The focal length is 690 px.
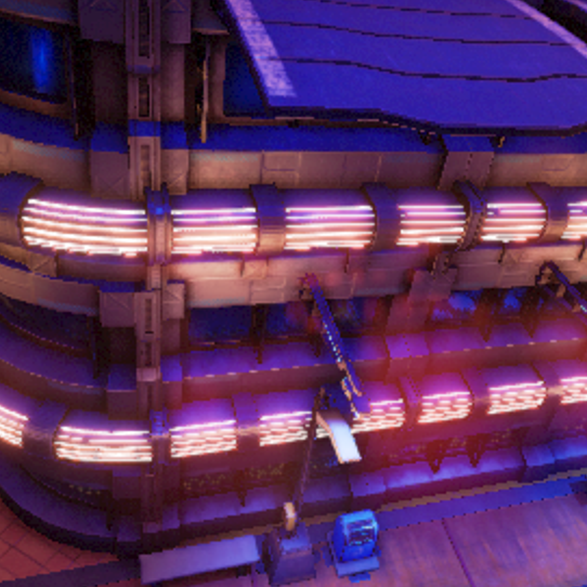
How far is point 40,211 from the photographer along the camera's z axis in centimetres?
978

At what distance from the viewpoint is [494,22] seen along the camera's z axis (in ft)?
25.6

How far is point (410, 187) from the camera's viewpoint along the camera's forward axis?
37.8 ft

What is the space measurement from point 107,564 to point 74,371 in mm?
5460

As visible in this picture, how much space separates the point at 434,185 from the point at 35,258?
256 inches

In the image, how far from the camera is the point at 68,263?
1125 cm

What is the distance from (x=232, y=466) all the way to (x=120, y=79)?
870 centimetres

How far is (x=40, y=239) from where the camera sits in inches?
393

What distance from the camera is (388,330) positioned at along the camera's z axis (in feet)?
46.7

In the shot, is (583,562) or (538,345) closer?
(538,345)

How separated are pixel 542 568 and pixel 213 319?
1047 cm

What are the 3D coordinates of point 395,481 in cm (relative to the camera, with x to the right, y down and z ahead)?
(264, 478, 1744)

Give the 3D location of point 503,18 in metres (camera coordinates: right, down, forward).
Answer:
(2.52, -3.27, 8.01)

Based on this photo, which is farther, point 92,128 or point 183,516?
point 183,516

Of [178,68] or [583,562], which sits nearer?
[178,68]

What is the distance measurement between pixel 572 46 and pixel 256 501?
12551 mm

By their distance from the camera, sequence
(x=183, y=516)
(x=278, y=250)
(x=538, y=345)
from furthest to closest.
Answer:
1. (x=183, y=516)
2. (x=538, y=345)
3. (x=278, y=250)

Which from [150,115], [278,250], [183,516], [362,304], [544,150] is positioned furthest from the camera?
[183,516]

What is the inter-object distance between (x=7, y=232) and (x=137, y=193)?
1782mm

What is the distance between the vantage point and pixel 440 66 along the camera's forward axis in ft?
21.4

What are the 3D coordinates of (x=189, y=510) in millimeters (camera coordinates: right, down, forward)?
(-2306, 4970, 16271)

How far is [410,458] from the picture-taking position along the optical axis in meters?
17.8

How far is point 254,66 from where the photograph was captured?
19.4 ft
